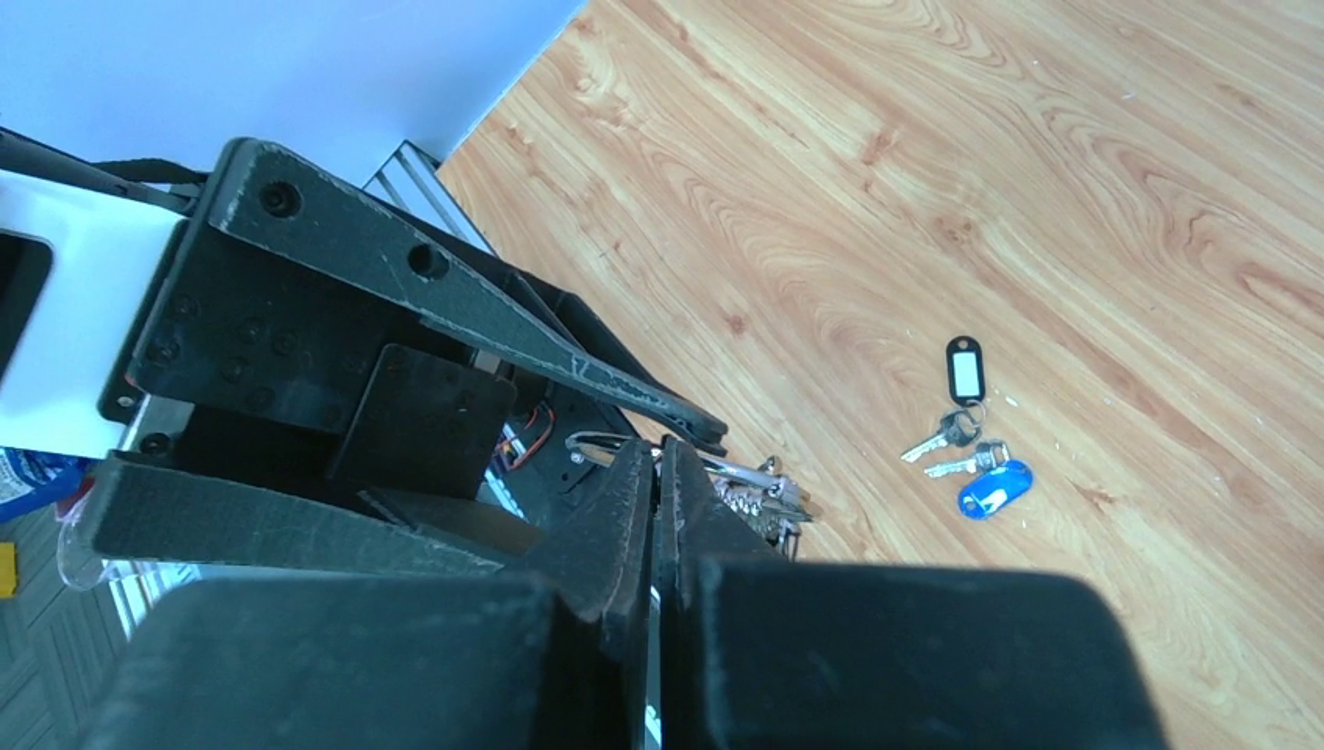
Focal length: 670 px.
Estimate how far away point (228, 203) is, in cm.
13.7
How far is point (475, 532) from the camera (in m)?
0.166
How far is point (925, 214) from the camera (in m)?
0.481
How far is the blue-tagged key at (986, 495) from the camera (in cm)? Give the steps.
True size ≈ 5.0 cm
Endpoints: (962, 512), (1028, 467)
Apparent size = √((1028 − 962)² + (512 − 467)²) = 80 px
Distance = focal length × true size / apparent size = 670 × 5.0 / 80 = 41.9 cm
